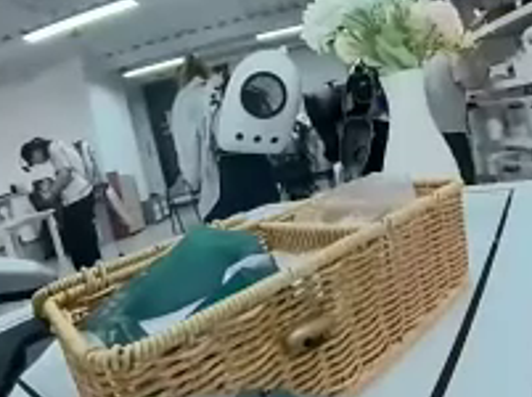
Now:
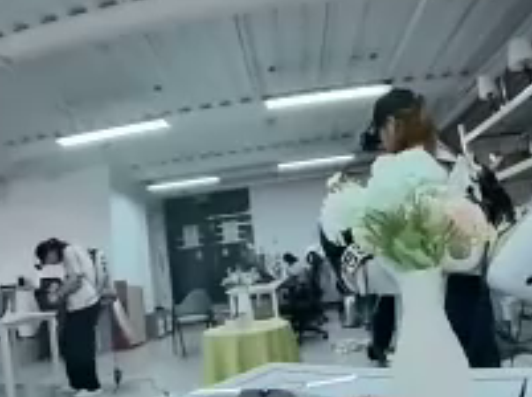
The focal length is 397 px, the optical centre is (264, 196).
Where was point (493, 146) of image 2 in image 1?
[477, 1]
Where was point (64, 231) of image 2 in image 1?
[46, 129]
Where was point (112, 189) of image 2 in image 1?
[88, 81]
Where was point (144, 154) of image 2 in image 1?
[115, 40]
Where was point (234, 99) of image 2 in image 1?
out of view
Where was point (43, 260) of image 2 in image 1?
[30, 162]
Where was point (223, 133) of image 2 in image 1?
[196, 7]
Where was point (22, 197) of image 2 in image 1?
out of view
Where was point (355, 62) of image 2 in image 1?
out of view
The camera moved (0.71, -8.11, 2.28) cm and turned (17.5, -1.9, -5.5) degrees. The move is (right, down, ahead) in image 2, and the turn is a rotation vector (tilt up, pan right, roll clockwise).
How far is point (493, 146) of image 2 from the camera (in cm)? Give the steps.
Same point in image 1: (477, 1)
Lens distortion: too large to triangulate
Depth by eye ≈ 331.8 cm
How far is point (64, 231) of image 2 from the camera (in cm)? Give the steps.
Same point in image 1: (46, 129)
Lens distortion: too large to triangulate
Depth by eye ≈ 486.1 cm
